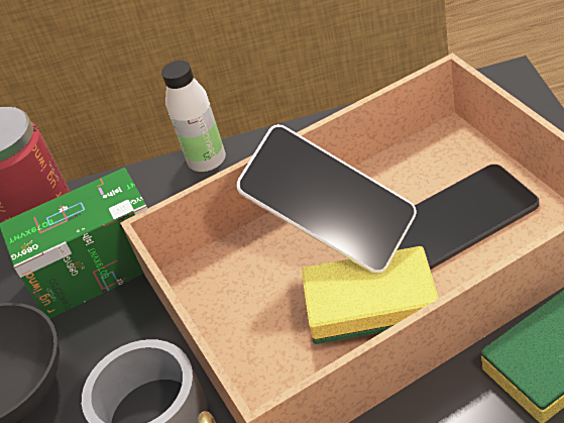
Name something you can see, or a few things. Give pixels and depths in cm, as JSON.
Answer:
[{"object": "sponge", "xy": [559, 351], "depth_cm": 68.4}, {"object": "phone", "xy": [326, 199], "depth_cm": 76.2}]

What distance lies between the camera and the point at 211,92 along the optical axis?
137.5 centimetres

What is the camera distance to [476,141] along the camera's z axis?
0.91 m

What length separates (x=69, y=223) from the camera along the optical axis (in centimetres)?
82.4

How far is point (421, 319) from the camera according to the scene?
676 mm

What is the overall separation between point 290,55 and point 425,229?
1.983 feet

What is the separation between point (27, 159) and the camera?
87.5 centimetres

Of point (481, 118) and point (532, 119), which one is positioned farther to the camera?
point (481, 118)

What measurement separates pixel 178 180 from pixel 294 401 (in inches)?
14.73

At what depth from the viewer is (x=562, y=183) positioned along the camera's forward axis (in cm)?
81.7

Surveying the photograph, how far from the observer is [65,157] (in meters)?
1.41

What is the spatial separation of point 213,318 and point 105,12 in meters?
0.61

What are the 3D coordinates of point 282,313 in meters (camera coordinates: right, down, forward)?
(0.000, 0.093, 0.798)

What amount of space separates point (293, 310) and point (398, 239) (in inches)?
4.65

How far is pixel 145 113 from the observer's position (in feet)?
4.53

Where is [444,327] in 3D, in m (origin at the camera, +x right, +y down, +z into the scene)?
(0.131, 0.094, 0.699)
